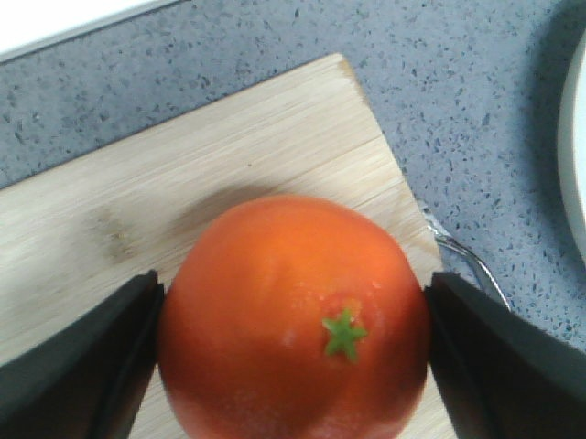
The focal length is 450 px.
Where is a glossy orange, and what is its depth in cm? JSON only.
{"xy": [284, 264], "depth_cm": 9.1}
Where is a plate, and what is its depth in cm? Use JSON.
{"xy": [572, 110], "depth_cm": 17.5}
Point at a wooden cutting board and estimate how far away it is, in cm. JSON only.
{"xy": [121, 212], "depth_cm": 14.0}
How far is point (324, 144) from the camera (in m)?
0.157
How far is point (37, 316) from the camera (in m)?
0.133
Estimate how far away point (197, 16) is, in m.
0.166
